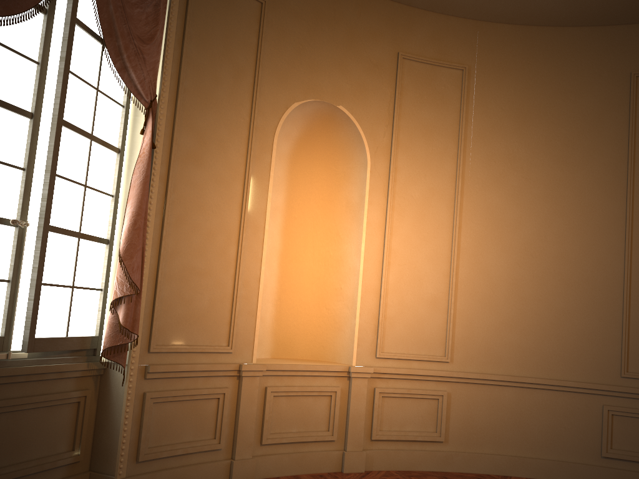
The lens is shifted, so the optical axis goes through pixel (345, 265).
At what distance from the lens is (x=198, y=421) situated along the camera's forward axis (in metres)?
3.99

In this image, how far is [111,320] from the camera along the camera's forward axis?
3504mm

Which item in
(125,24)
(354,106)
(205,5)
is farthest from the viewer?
(354,106)

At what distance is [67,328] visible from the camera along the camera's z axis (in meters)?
3.35

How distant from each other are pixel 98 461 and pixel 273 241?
221cm

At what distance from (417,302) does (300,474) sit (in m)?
1.79

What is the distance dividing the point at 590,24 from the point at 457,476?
438 centimetres

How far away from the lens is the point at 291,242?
5074mm

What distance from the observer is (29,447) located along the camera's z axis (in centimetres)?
321

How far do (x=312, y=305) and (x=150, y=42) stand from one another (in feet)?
8.33

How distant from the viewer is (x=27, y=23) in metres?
3.09

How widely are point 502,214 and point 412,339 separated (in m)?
1.47

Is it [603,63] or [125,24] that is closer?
[125,24]

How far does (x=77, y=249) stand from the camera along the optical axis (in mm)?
3395

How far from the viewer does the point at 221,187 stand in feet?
13.6

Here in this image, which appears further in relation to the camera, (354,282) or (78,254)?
(354,282)

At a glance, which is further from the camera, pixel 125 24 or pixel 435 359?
pixel 435 359

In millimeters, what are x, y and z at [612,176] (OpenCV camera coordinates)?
(2476, -823, 5124)

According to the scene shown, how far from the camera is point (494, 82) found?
210 inches

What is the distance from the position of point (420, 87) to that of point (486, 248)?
163cm

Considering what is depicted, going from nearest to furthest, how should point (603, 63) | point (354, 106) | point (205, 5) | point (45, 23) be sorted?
1. point (45, 23)
2. point (205, 5)
3. point (354, 106)
4. point (603, 63)

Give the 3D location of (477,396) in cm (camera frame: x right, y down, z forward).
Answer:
(121, 120, 506)

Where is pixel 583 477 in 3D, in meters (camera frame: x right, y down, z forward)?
(2.11, 1.87, 4.88)
